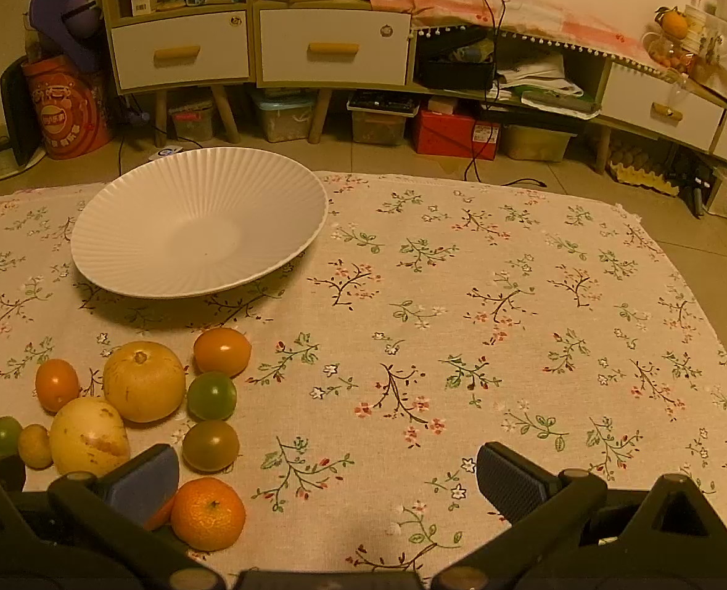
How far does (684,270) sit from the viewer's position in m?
0.993

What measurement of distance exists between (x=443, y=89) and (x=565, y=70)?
0.395 meters

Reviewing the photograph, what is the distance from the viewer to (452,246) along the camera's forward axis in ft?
1.295

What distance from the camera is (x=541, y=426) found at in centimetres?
26.7

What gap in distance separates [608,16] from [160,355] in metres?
1.594

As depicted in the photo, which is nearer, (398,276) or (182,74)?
(398,276)

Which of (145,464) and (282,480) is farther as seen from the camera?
(282,480)

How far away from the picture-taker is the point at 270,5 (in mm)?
934

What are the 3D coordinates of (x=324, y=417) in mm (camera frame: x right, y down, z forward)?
(-23, 72, 263)

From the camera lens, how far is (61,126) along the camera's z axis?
1.108 metres

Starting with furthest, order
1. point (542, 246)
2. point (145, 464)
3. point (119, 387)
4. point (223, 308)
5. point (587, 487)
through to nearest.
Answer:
point (542, 246), point (223, 308), point (119, 387), point (145, 464), point (587, 487)

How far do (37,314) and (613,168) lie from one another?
149.2cm

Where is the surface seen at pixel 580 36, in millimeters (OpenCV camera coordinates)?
(586, -702, 983)

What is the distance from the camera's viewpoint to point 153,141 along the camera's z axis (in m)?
1.219

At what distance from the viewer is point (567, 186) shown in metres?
1.195

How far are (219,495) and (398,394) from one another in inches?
5.00

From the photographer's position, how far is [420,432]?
0.260 meters

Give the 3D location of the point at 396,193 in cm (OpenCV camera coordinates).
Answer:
(3.3, -10.2, 45.4)

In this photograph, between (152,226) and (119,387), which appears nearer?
(119,387)

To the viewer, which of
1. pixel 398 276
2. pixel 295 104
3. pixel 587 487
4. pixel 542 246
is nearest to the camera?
pixel 587 487

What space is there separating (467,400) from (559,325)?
0.111m

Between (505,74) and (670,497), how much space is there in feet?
4.044

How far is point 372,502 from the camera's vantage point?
0.226 meters
